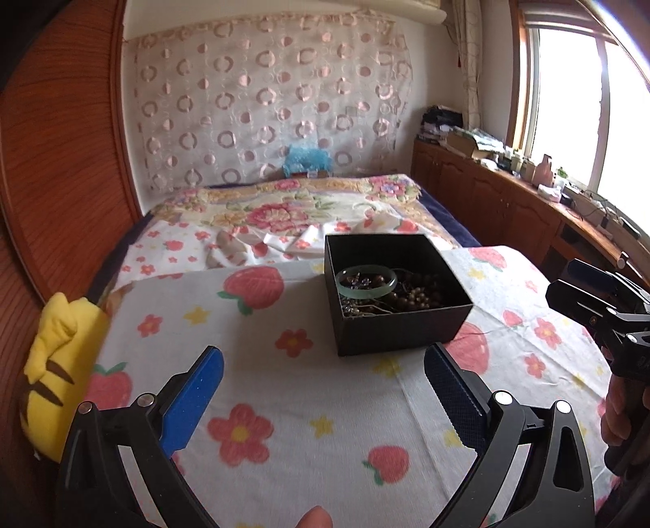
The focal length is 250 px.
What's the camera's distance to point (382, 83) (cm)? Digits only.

153

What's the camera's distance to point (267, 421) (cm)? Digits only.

17

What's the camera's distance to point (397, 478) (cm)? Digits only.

14

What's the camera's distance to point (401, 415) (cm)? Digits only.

18

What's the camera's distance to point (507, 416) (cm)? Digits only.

5

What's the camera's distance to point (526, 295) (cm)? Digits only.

29

